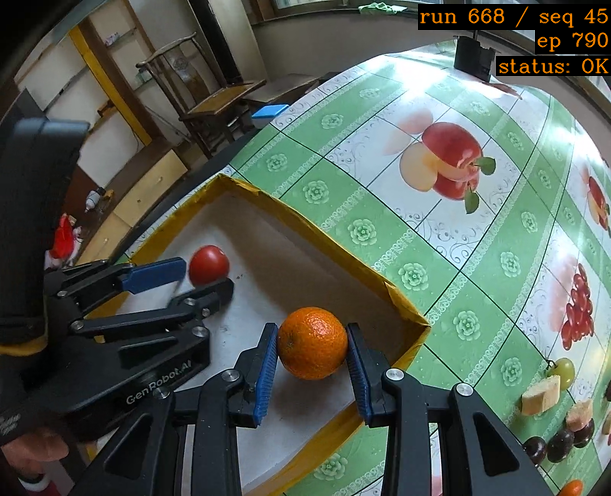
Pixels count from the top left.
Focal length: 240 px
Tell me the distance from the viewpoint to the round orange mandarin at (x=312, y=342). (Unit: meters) About 0.102 m
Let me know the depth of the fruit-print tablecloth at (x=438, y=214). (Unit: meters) About 0.157 m
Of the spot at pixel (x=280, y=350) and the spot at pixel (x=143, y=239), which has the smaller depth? The spot at pixel (x=280, y=350)
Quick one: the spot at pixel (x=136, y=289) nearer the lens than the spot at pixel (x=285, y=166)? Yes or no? Yes
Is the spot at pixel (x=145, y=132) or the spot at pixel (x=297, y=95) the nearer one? The spot at pixel (x=297, y=95)
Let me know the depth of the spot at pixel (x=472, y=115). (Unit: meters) About 0.151 m
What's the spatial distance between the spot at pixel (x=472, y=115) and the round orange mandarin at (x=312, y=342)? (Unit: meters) About 0.251 m
